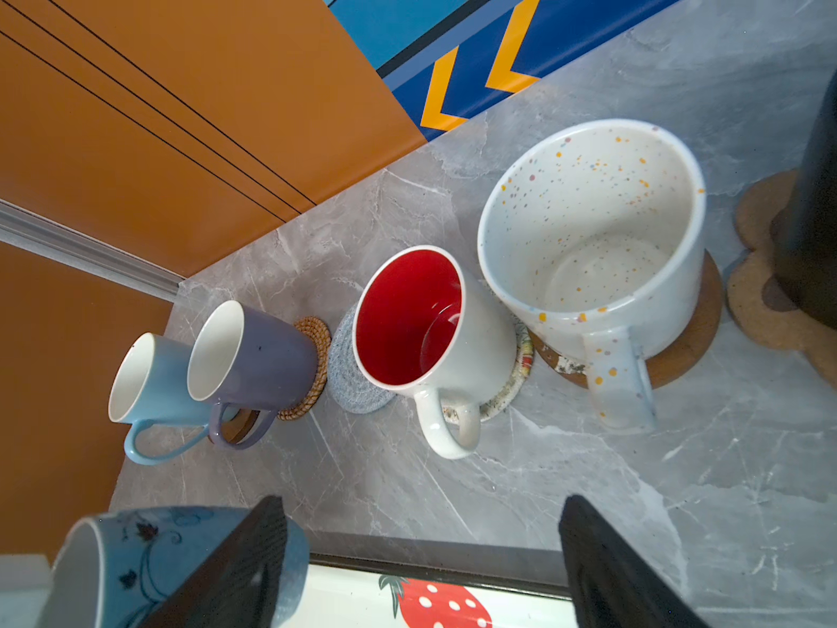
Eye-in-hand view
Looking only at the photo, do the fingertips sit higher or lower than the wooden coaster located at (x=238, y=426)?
In the photo, the fingertips appear lower than the wooden coaster located at (x=238, y=426).
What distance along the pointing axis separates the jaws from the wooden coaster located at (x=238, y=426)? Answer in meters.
0.247 m or so.
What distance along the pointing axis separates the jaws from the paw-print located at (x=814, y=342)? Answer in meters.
0.082 m or so.
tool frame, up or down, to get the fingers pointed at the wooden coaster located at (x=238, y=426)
It's down in the gripper's frame.
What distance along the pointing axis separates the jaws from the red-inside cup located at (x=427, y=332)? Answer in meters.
0.189 m or so.
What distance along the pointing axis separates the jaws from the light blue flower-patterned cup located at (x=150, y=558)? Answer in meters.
0.034 m or so.
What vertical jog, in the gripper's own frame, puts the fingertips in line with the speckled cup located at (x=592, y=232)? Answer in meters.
Move the gripper 0.027 m up.
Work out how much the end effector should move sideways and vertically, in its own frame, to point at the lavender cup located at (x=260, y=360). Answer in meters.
It's 0.143 m left and 0.091 m down in the gripper's frame.
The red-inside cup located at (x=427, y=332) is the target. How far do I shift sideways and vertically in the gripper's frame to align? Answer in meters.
You'd move 0.003 m right and 0.058 m down.
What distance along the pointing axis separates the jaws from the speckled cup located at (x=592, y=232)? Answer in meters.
0.159 m or so.
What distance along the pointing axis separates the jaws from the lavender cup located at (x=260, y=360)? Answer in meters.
0.201 m or so.
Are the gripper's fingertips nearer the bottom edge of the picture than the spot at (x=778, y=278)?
Yes.
